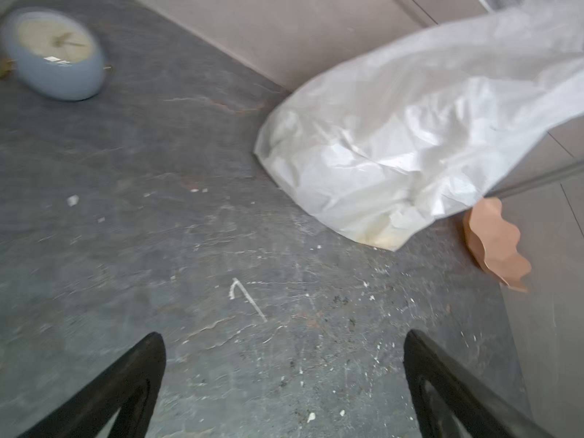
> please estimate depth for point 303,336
Approximately 14.1 in.
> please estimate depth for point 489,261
Approximately 27.6 in.
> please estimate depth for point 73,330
Approximately 9.3 in.
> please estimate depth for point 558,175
Approximately 27.0 in.
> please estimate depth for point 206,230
Approximately 13.0 in.
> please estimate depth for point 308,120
Approximately 12.5 in.
